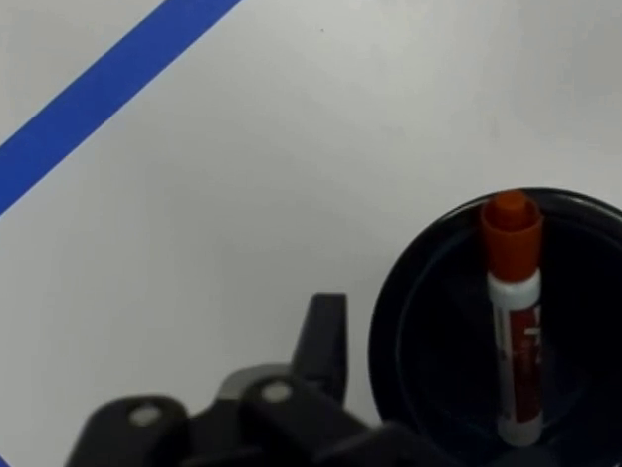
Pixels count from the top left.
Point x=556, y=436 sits 26.6 cm from the camera.
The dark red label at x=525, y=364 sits 23.8 cm from the camera.
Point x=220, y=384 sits 31.8 cm from the camera.
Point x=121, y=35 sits 34.3 cm from the camera.
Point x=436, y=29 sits 32.5 cm from the camera.
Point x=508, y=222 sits 20.4 cm from the camera.
